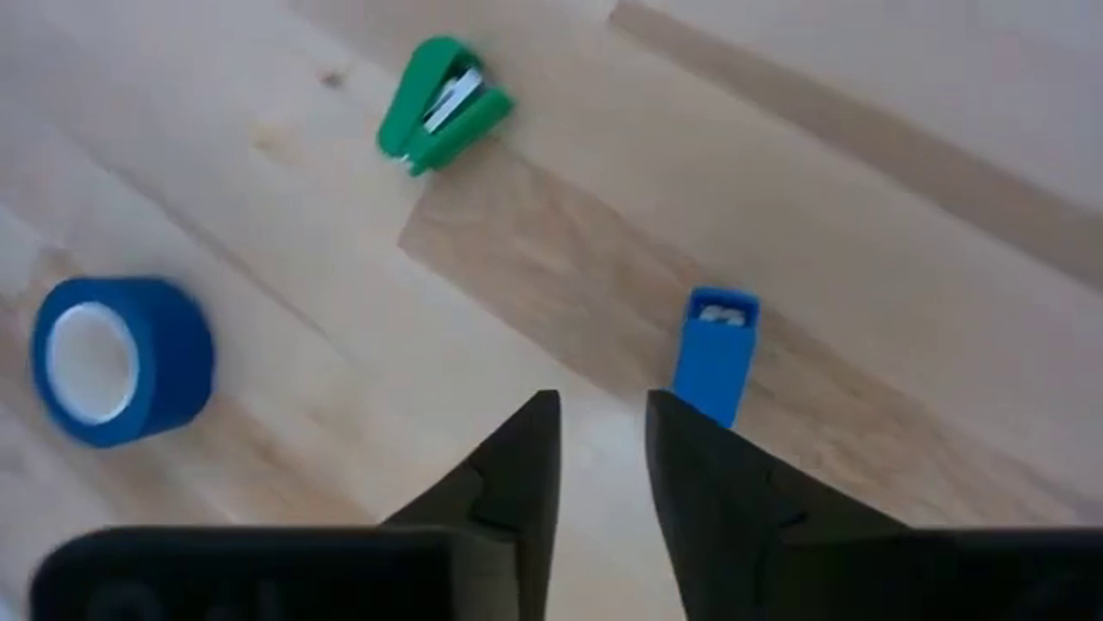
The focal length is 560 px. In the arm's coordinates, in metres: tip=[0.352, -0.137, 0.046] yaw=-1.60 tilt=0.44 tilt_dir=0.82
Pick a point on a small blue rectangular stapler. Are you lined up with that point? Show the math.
Small blue rectangular stapler: pixel (721, 309)
Where the gripper would land: (656, 369)
Gap right in the picture ≈ 0.019 m
Gap up in the picture ≈ 0.019 m
Picture right, in the arm's axes = (cos(yaw), sin(yaw)) = (cos(-1.60), sin(-1.60)) = (-0.029, -1.000)
Picture up, in the arm's axes = (-sin(yaw), cos(yaw)) = (1.000, -0.029)
Move = gap right * picture right + gap up * picture up = 0.019 * (-0.029, -1.000) + 0.019 * (1.000, -0.029) = (0.018, -0.020) m
New position = tip + move = (0.352, -0.137) + (0.018, -0.020) = (0.370, -0.157) m
Distance to move = sqrt(0.018^2 + (-0.020)^2) = 0.027 m
Lined up (within 0.02 m)? 0.027 >= 0.02, so no
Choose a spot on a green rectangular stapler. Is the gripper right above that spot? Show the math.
Green rectangular stapler: pixel (450, 106)
Where the gripper would land: (656, 369)
Gap right in the picture ≈ -0.057 m
Gap up in the picture ≈ 0.076 m
Picture right, in the arm's axes = (cos(yaw), sin(yaw)) = (cos(-1.60), sin(-1.60)) = (-0.029, -1.000)
Picture up, in the arm's axes = (-sin(yaw), cos(yaw)) = (1.000, -0.029)
Move = gap right * picture right + gap up * picture up = -0.057 * (-0.029, -1.000) + 0.076 * (1.000, -0.029) = (0.078, 0.055) m
New position = tip + move = (0.352, -0.137) + (0.078, 0.055) = (0.430, -0.082) m
Distance to move = sqrt(0.078^2 + 0.055^2) = 0.095 m
Lined up (within 0.02 m)? 0.095 >= 0.02, so no
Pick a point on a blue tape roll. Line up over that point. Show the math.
Blue tape roll: pixel (121, 326)
Where the gripper would land: (656, 369)
Gap right in the picture ≈ -0.178 m
Gap up in the picture ≈ 0.011 m
Picture right, in the arm's axes = (cos(yaw), sin(yaw)) = (cos(-1.60), sin(-1.60)) = (-0.029, -1.000)
Picture up, in the arm's axes = (-sin(yaw), cos(yaw)) = (1.000, -0.029)
Move = gap right * picture right + gap up * picture up = -0.178 * (-0.029, -1.000) + 0.011 * (1.000, -0.029) = (0.016, 0.178) m
New position = tip + move = (0.352, -0.137) + (0.016, 0.178) = (0.368, 0.041) m
Distance to move = sqrt(0.016^2 + 0.178^2) = 0.179 m
Lined up already (within 0.02 m)? 0.179 >= 0.02, so no
